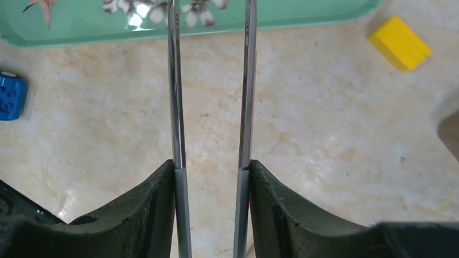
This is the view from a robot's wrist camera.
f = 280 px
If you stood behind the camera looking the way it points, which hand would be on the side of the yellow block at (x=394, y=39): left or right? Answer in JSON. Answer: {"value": "right"}
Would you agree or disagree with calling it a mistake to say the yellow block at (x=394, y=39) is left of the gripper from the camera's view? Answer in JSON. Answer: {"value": "agree"}
